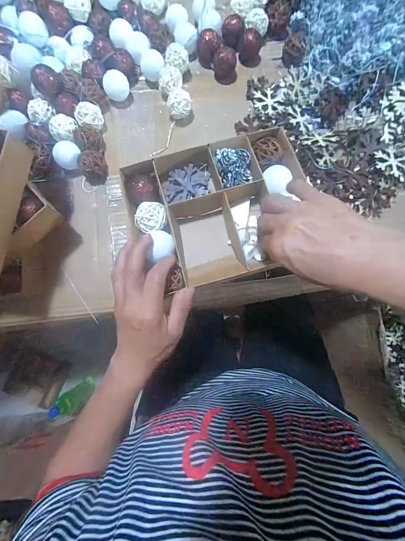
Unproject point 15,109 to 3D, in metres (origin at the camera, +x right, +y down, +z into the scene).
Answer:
(-0.281, -0.242, 0.359)

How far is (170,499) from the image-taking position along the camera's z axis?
197 millimetres

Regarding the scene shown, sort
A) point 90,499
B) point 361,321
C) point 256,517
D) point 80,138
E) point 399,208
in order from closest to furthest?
point 256,517 → point 90,499 → point 80,138 → point 399,208 → point 361,321

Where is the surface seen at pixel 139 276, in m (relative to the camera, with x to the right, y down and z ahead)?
(-0.065, 0.006, 0.244)

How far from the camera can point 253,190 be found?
309 mm

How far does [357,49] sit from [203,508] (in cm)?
58.2

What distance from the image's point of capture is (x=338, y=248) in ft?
0.613

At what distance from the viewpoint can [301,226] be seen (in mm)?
203

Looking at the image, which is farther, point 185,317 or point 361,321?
point 361,321

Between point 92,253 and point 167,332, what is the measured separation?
18.7 centimetres

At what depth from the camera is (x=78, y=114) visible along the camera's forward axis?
1.142ft

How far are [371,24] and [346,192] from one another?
0.253 meters

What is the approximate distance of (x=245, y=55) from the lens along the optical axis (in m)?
0.399

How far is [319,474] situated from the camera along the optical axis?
7.34 inches

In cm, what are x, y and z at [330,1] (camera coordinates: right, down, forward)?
(20.8, -43.6, 38.6)

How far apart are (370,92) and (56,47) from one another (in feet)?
1.611

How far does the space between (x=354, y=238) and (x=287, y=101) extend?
12.24 inches

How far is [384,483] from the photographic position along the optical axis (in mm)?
166

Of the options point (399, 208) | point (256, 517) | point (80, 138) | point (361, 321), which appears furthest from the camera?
point (361, 321)

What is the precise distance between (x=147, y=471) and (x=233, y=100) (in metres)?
0.555

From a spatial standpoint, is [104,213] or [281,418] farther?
[104,213]

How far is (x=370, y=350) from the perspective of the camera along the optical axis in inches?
19.66

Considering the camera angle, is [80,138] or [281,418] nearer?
[281,418]
